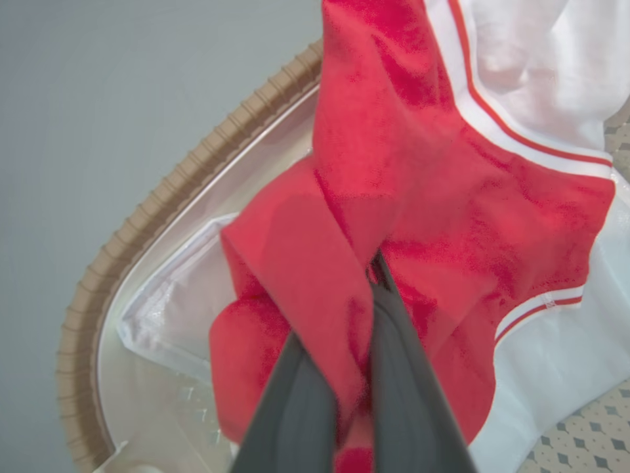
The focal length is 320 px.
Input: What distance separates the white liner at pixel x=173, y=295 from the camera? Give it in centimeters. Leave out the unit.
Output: 13.9
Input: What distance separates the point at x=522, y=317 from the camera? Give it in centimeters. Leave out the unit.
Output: 18.0
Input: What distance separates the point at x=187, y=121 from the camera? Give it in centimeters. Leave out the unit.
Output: 27.8
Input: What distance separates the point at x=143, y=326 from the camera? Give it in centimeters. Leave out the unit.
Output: 13.6
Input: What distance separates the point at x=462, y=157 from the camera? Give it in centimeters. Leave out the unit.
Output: 14.7
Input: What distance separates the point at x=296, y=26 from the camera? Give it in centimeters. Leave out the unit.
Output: 27.1
